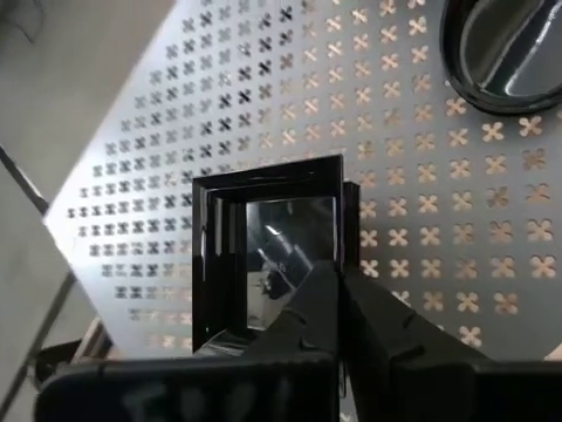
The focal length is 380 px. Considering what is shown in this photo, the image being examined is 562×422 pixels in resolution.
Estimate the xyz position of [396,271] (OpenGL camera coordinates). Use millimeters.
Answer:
(50, -26, -161)

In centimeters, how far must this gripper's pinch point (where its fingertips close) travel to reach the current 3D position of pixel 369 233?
6.4

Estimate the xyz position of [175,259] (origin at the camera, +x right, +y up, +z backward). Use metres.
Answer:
(-0.058, -0.027, -0.215)

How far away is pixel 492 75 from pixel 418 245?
2.82 inches

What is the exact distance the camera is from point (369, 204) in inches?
6.66

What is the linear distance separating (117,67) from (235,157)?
1.817 meters

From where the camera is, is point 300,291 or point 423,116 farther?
point 423,116

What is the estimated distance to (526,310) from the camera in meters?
0.133

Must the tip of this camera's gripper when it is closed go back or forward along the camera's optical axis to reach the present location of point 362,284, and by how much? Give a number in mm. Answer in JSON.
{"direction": "back", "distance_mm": 19}

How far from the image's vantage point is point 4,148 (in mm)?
2182

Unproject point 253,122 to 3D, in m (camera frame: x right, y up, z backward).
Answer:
(-0.014, 0.047, -0.204)

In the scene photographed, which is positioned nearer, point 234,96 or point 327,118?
point 327,118

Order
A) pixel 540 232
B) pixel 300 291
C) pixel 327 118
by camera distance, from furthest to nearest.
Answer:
1. pixel 327 118
2. pixel 540 232
3. pixel 300 291

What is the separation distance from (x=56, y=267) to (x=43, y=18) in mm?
1341

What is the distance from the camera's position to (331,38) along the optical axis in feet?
0.615

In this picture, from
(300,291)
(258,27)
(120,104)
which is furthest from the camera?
(120,104)

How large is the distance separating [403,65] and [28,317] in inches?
88.81

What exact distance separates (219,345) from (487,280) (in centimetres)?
10.4

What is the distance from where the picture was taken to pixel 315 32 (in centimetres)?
19.3

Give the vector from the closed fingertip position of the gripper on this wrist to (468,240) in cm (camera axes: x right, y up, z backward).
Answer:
(5.8, 0.8, -3.8)

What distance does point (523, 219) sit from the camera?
0.136 m

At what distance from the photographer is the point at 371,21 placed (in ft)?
0.583

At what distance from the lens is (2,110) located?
2231 millimetres

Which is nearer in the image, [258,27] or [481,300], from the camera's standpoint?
[481,300]

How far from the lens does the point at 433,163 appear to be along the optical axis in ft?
0.512

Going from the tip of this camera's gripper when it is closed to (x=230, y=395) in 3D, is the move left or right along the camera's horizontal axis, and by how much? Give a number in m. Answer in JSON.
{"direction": "left", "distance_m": 0.023}

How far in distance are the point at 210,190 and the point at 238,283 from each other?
0.037m
